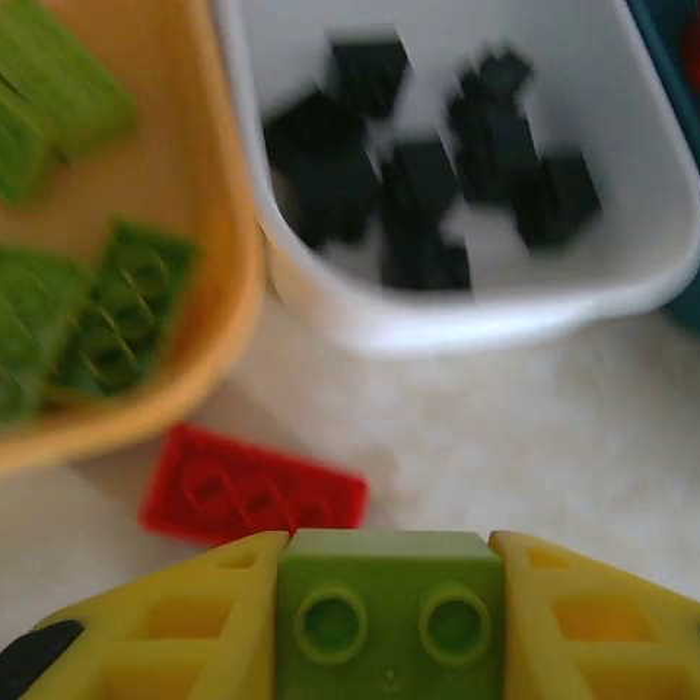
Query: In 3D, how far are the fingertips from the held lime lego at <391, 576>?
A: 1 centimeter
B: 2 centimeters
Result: B
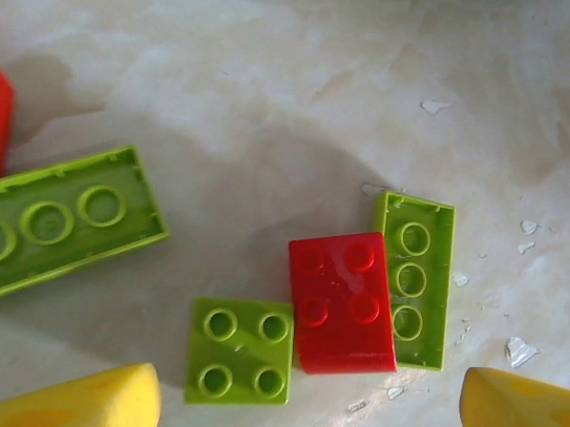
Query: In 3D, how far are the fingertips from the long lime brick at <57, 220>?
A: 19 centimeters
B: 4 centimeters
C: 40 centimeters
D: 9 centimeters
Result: D
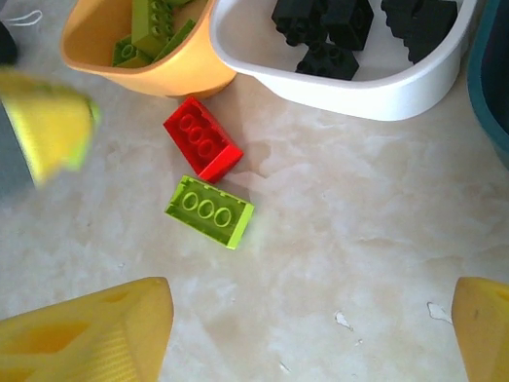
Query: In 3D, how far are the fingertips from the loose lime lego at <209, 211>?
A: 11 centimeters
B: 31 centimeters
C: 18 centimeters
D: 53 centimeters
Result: C
